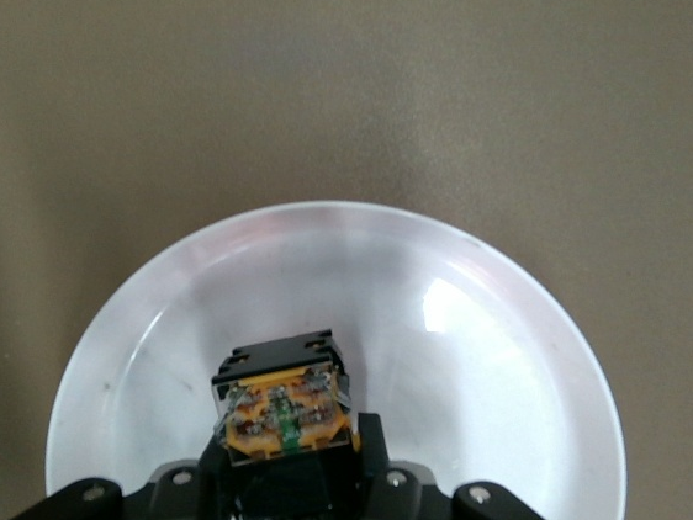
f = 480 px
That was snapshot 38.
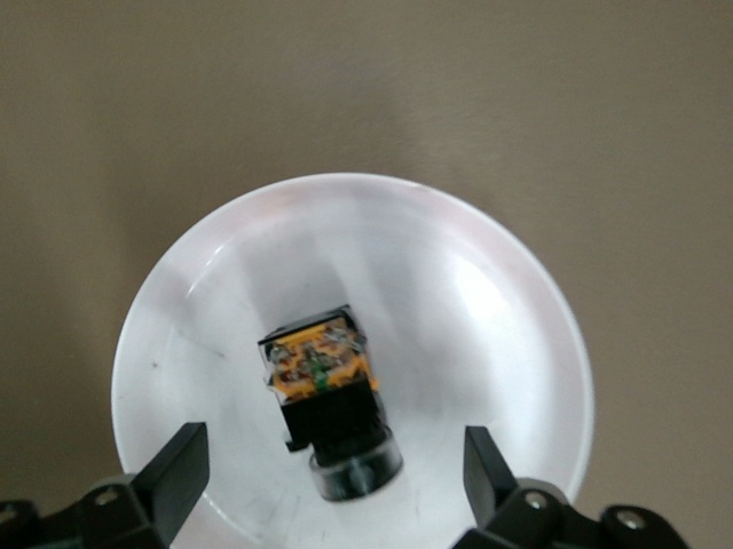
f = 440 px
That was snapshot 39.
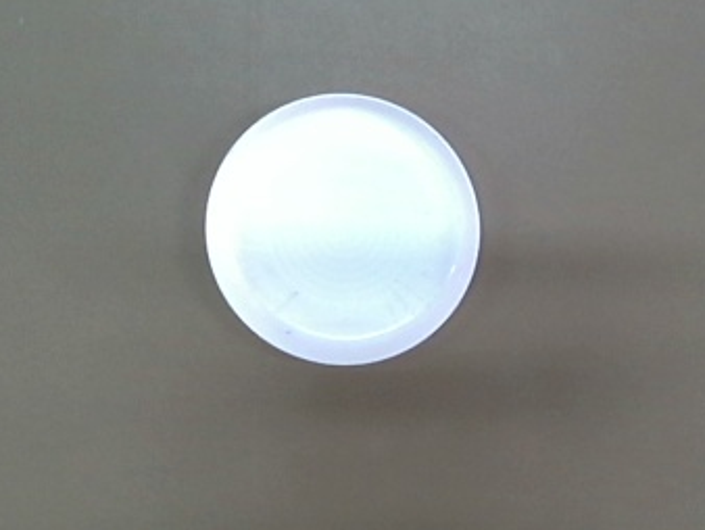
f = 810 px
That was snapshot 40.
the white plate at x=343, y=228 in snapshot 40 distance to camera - 56.1cm
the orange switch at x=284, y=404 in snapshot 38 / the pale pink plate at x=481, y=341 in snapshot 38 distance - 7.0cm
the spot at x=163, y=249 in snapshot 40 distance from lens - 57.9cm
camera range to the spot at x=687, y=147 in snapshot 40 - 54.0cm
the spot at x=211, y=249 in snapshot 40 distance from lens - 55.9cm
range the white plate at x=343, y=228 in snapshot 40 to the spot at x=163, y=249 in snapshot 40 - 12.8cm
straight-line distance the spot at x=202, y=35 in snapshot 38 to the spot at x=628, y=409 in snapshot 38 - 19.5cm
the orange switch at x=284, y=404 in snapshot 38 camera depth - 12.9cm
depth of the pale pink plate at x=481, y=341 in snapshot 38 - 15.9cm
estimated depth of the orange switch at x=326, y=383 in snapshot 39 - 15.8cm
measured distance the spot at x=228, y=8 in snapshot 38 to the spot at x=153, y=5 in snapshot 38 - 2.5cm
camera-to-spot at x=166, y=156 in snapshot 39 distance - 17.8cm
